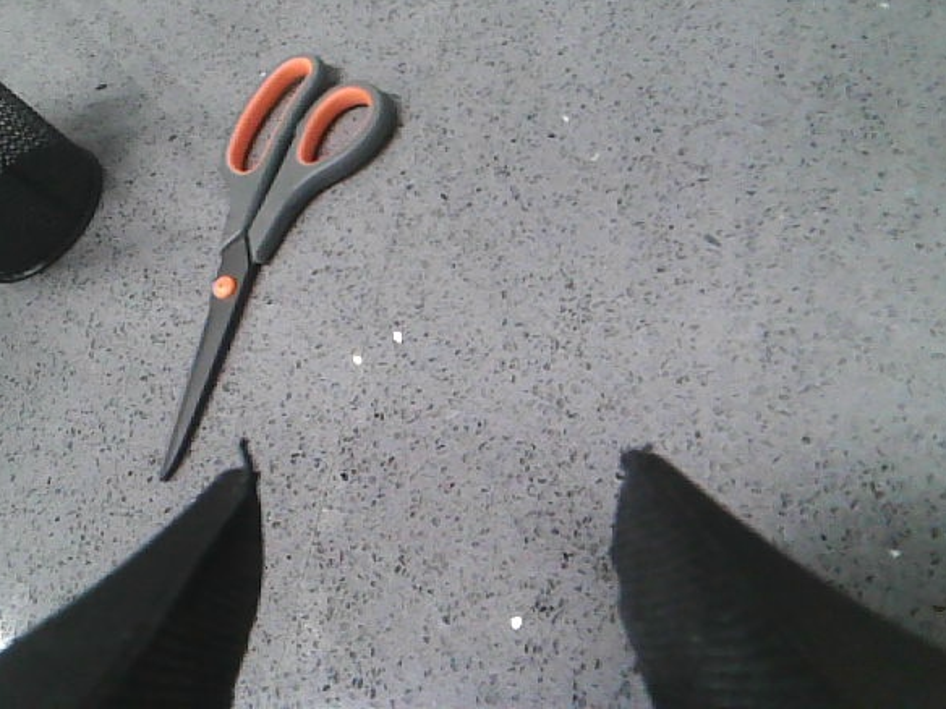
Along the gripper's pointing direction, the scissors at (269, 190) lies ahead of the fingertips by 9.6 inches.
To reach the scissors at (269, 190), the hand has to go left.
